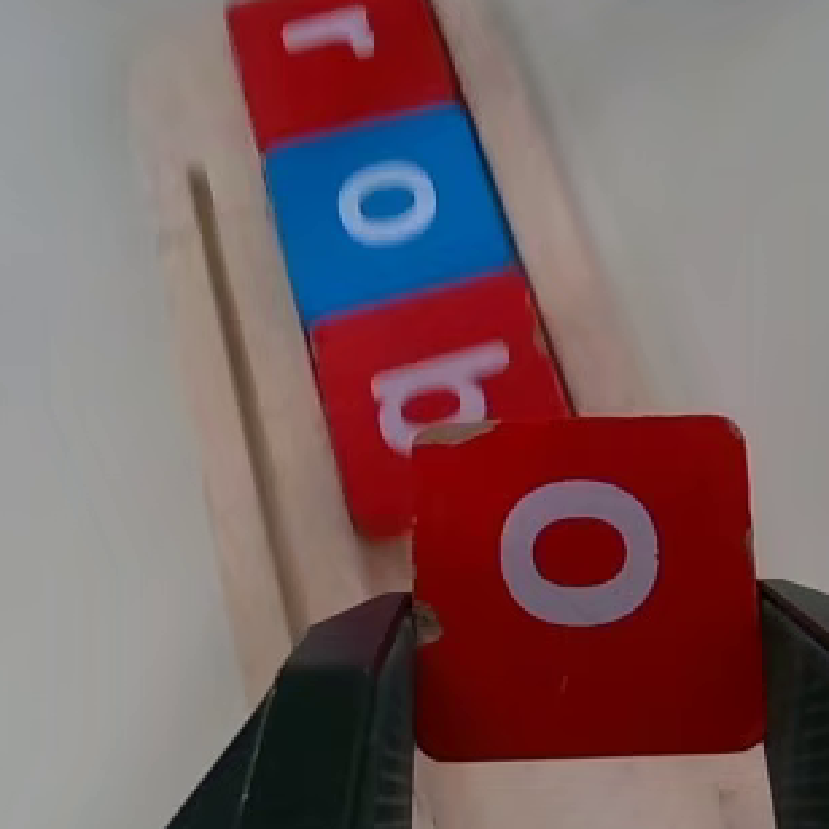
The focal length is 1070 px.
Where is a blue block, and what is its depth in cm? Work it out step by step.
Location: (388, 213)
Endpoints: (282, 240), (489, 183)
Span in pixels = sqrt((489 - 282)**2 + (240 - 183)**2) = 215 px
Real span ~ 3.3 cm
Distance = focal length * real span / span in pixels = 1070 * 3.3 / 215 = 16.4 cm
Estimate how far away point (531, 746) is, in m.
0.095
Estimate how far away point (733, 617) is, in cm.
9.6
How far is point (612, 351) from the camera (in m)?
0.167
